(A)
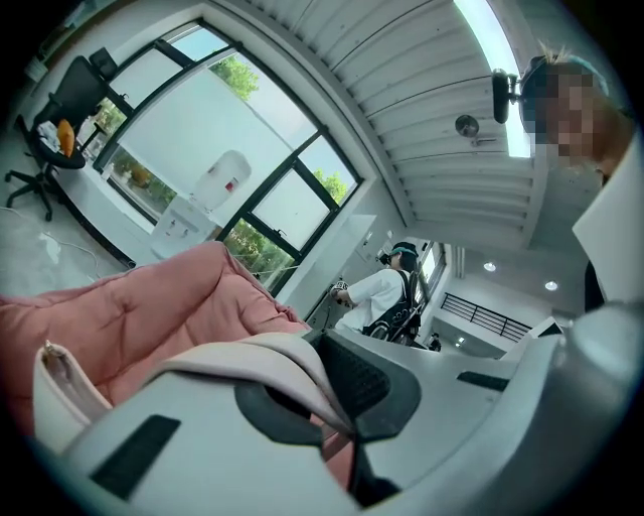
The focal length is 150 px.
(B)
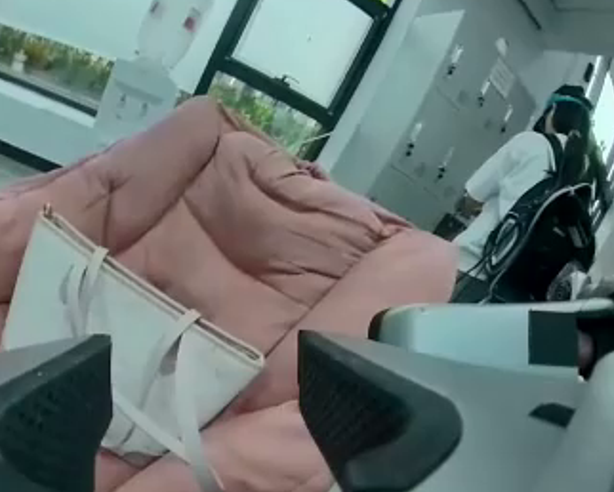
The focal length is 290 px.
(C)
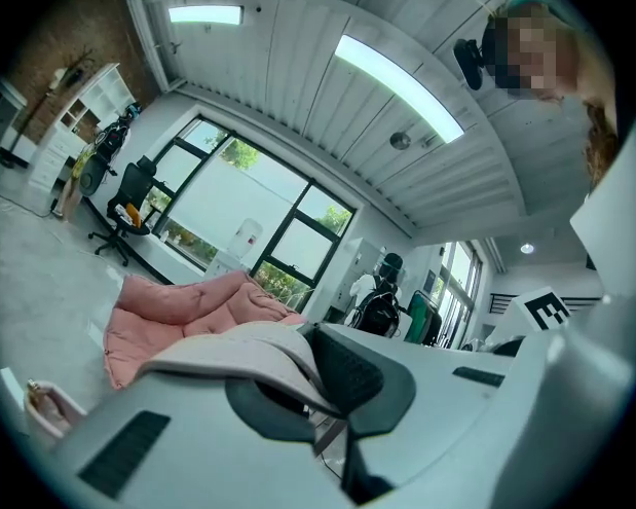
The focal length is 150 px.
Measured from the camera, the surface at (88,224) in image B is 0.42 m away.
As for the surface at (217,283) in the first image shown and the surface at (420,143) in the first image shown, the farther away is the surface at (420,143) in the first image shown.
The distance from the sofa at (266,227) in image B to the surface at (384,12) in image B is 2.07 m.
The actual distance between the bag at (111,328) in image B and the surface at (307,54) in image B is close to 2.01 m.
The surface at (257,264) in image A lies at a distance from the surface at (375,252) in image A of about 1.42 m.
